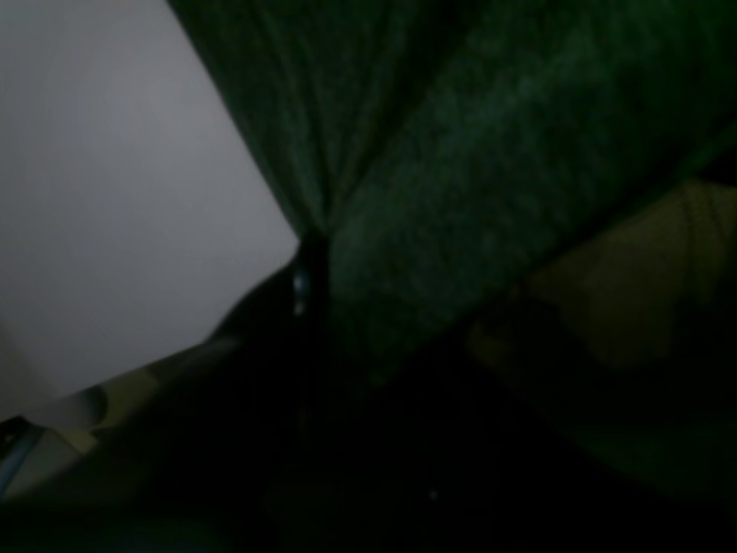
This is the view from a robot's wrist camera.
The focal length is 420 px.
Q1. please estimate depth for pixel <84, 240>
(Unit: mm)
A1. 193

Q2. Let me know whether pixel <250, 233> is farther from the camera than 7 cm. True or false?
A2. true

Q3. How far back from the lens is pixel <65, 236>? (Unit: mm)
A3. 195

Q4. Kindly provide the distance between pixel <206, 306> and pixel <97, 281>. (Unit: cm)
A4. 6.7

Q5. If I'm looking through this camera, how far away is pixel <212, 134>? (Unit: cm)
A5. 14.6

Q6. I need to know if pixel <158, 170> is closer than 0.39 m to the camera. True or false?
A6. true

